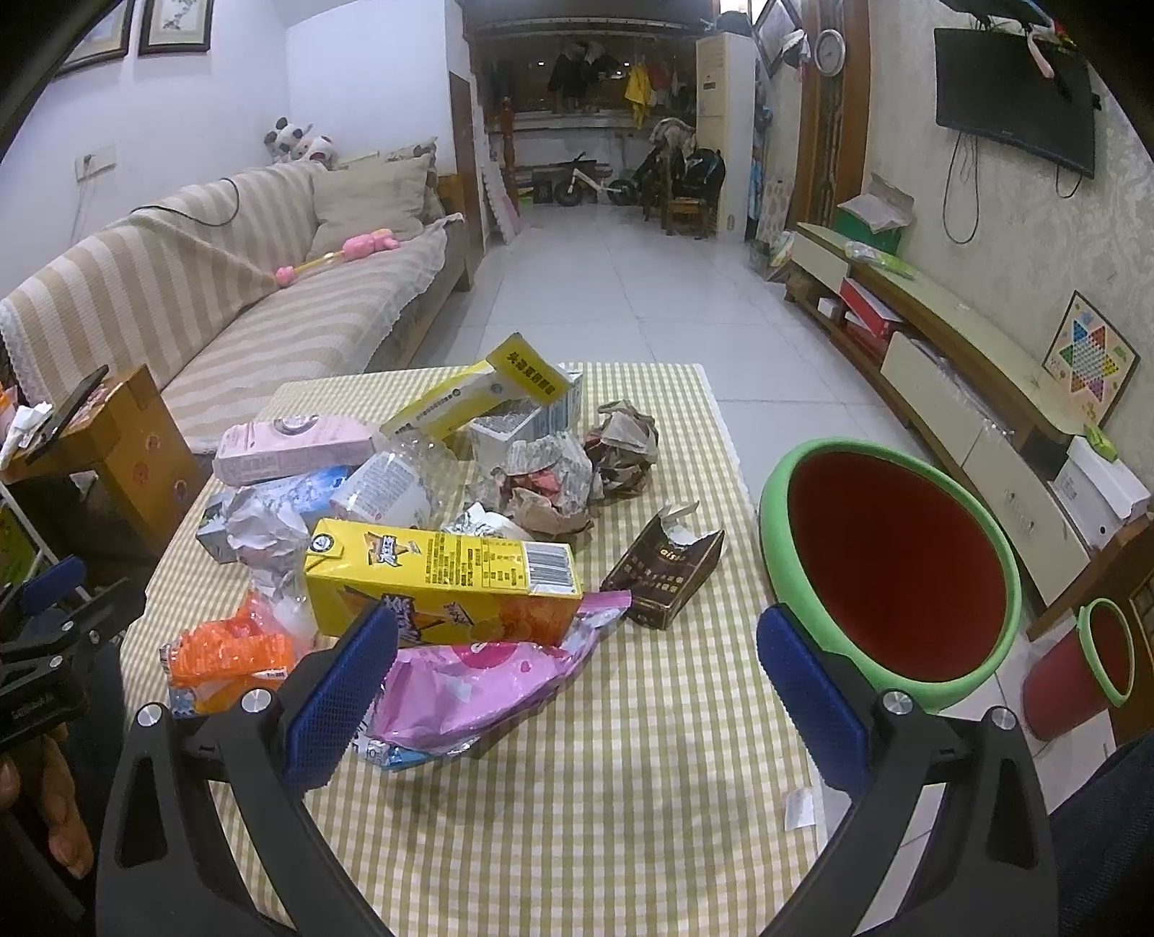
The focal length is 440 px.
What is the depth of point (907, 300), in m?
1.029
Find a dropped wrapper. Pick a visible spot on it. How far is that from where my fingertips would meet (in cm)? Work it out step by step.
Where the fingertips would meet: pixel (582, 606), depth ≈ 12.9 cm
Dropped wrapper: pixel (667, 564), depth ≈ 27.6 cm
Forward = object depth − fingertip depth = 27.6 − 12.9 = 14.7 cm
Right of the fingertips ≈ 5.6 cm
Down from the fingertips ≈ 1.4 cm
Distance = √(forward² + right² + down²) = √(14.7² + 5.6² + 1.4²) = 15.8 cm
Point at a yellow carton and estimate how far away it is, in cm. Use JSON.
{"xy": [454, 590], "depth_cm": 18.5}
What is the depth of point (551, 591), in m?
0.201
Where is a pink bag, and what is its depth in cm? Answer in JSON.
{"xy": [442, 698], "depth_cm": 16.8}
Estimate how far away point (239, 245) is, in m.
0.905
